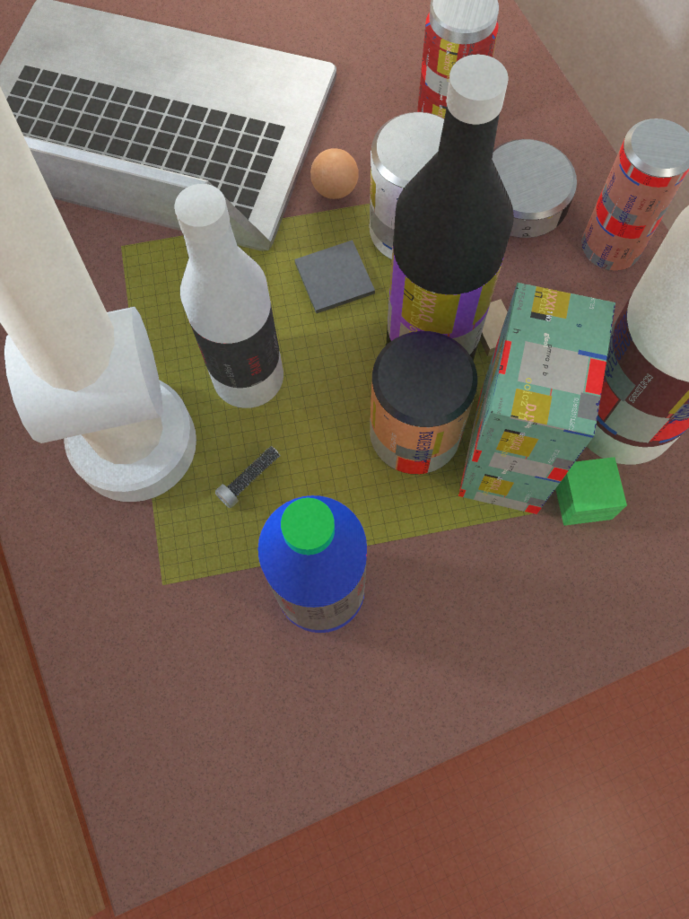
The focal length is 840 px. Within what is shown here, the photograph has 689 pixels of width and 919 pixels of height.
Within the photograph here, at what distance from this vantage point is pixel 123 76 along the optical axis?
80.5 centimetres

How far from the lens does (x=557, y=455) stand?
546 mm

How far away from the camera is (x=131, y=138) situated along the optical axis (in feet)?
2.56

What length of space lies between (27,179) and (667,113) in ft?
2.79

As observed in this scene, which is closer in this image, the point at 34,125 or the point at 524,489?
the point at 524,489

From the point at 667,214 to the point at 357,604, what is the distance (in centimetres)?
75.3

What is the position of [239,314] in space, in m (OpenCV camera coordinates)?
(-0.071, -0.097, 0.566)

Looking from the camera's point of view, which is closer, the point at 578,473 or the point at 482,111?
the point at 482,111

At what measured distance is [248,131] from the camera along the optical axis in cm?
78.0

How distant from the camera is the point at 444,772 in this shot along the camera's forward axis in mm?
1195

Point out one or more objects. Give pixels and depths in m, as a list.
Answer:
- can [536,185]: 0.730 m

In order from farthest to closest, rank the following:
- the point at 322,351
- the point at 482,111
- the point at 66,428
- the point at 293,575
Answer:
1. the point at 322,351
2. the point at 66,428
3. the point at 293,575
4. the point at 482,111

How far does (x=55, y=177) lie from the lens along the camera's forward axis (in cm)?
65.4

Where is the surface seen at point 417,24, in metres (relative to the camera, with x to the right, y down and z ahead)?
(0.073, -0.432, 0.839)

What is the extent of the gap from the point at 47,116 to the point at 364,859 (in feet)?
3.26

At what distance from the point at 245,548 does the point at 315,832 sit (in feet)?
2.23

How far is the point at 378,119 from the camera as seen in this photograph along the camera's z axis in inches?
31.49

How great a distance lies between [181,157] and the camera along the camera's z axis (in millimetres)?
771
